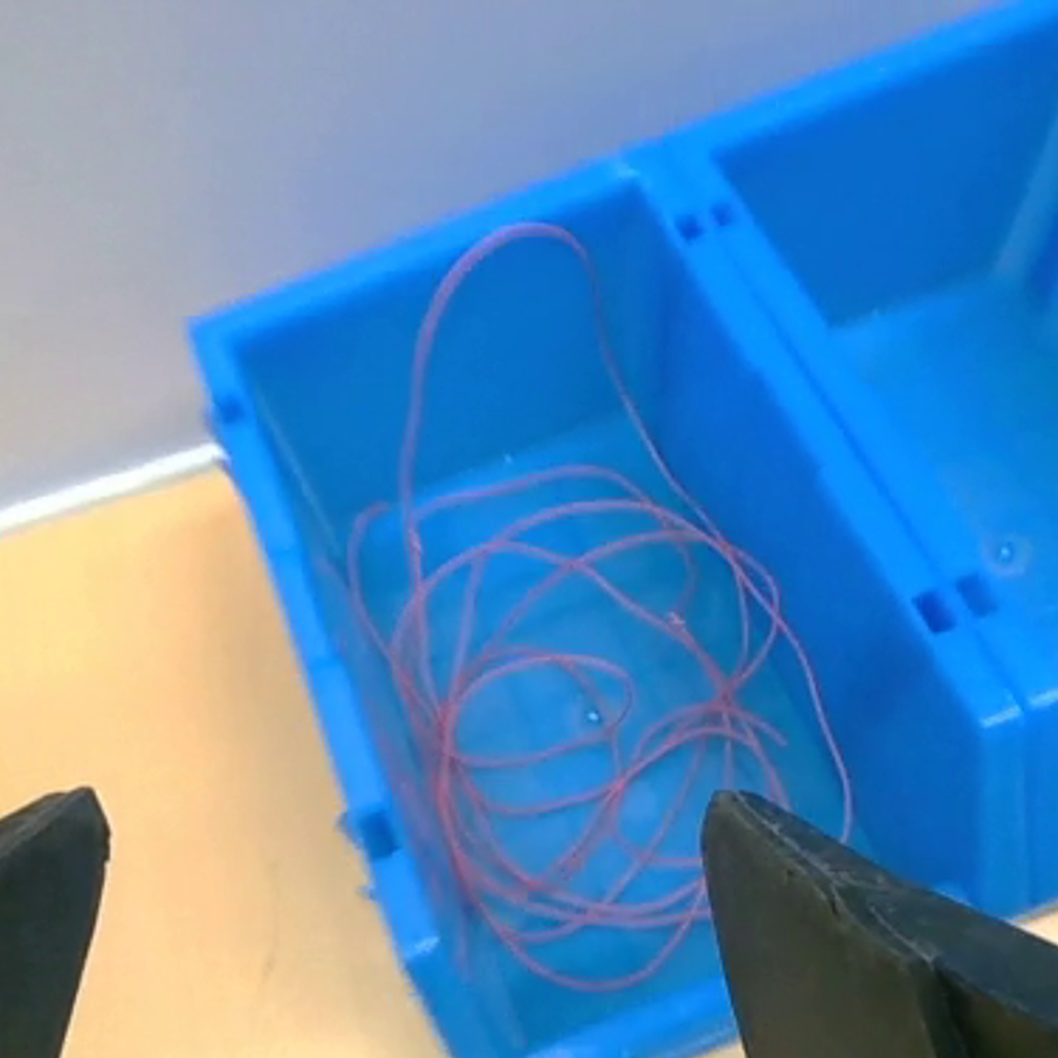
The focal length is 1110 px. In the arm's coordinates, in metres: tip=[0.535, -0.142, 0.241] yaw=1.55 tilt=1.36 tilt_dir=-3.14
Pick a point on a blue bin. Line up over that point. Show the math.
Blue bin: at (1036, 241)
Going straight down, the gripper lands at: (516, 1026)
Error right in the picture ≈ 0.196 m
Error up in the picture ≈ 0.267 m
Picture right, in the arm's axes = (cos(yaw), sin(yaw)) = (cos(1.55), sin(1.55)) = (0.021, 1.000)
Picture up, in the arm's axes = (-sin(yaw), cos(yaw)) = (-1.000, 0.021)
Move = error right · picture right + error up · picture up = 0.196 · (0.021, 1.000) + 0.267 · (-1.000, 0.021) = (-0.263, 0.202) m
New position = tip + move = (0.535, -0.142) + (-0.263, 0.202) = (0.272, 0.060) m
Distance to move = √((-0.263)² + 0.202²) = 0.332 m
Lined up to begin with (within 0.02 m)? 0.332 ≥ 0.02, so no
